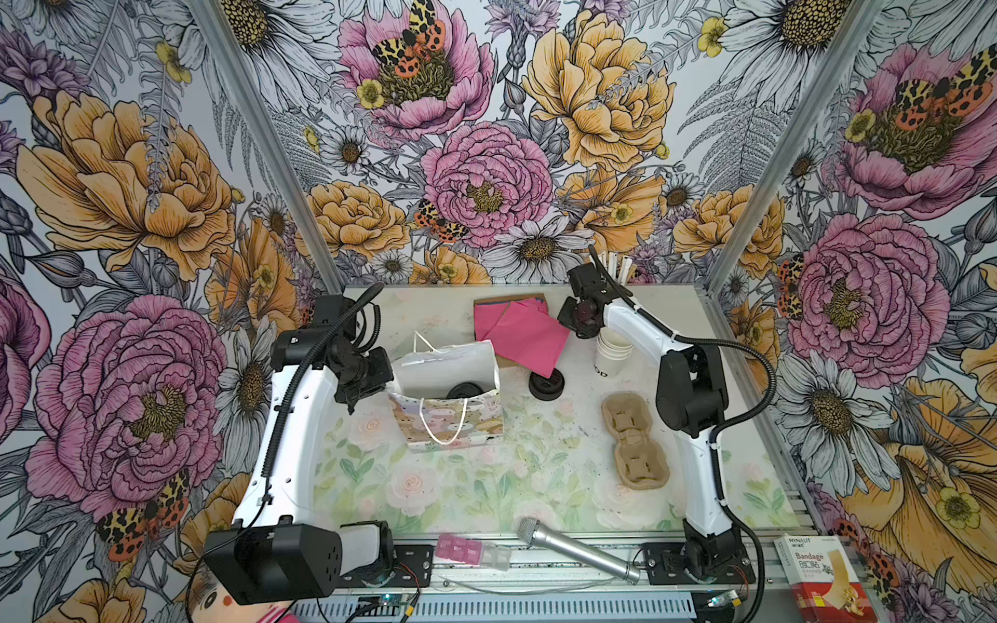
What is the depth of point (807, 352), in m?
0.894
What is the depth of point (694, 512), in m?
0.665
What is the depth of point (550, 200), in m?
1.045
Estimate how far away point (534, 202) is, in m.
1.053
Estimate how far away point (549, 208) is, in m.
1.064
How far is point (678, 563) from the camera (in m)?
0.748
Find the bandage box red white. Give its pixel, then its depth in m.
(819, 571), 0.716 m
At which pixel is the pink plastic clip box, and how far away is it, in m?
(458, 549), 0.756 m
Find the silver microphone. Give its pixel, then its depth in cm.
(530, 530), 75.8 cm
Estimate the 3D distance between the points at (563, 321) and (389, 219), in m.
0.562
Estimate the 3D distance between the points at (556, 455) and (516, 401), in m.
0.163
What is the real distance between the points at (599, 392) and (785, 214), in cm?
62.9
